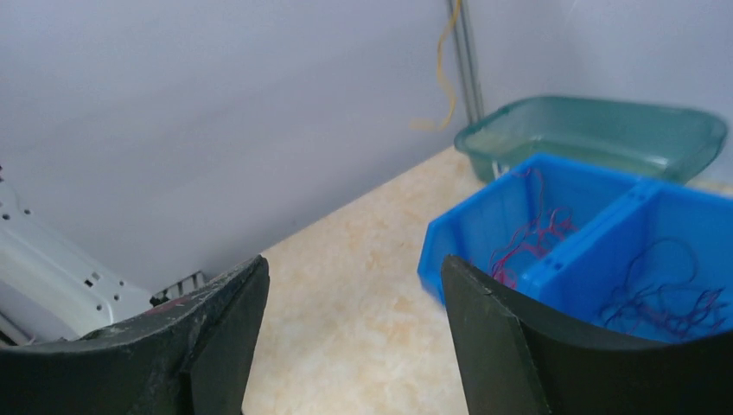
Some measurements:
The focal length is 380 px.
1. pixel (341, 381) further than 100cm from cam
Nope
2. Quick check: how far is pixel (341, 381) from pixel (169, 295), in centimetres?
44.1cm
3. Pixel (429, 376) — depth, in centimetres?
41.8cm
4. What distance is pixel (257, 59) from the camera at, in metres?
0.675m
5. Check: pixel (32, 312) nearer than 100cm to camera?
Yep
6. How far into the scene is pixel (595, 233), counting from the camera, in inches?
14.5in
